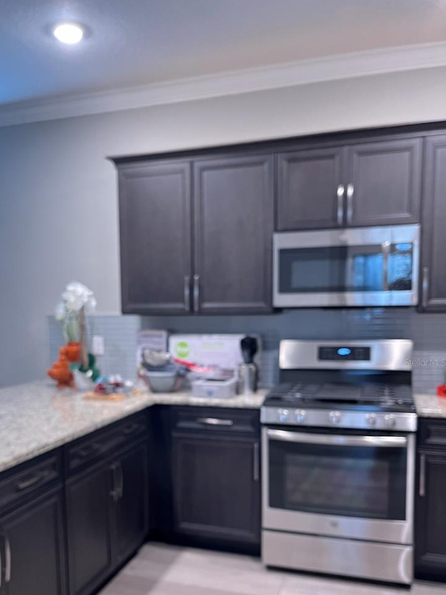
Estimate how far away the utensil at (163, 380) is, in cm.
349.8
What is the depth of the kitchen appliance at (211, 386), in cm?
334.4
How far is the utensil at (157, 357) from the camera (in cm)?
352.9
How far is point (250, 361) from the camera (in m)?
3.321
